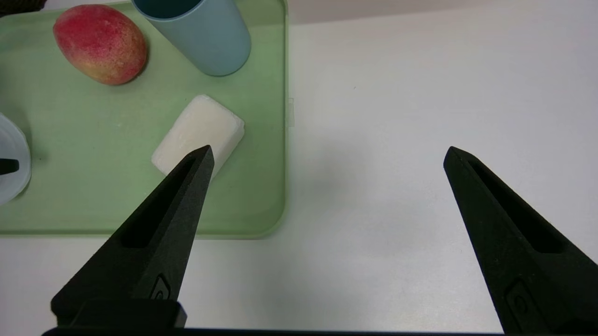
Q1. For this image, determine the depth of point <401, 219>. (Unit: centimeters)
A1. 27.7 centimeters

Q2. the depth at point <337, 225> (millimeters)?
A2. 284 millimeters

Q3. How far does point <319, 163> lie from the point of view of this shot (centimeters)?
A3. 29.8 centimeters

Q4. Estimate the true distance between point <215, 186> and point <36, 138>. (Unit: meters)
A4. 0.229 meters

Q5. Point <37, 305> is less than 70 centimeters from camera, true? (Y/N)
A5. Y

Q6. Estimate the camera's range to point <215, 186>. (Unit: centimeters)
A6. 30.7 centimeters

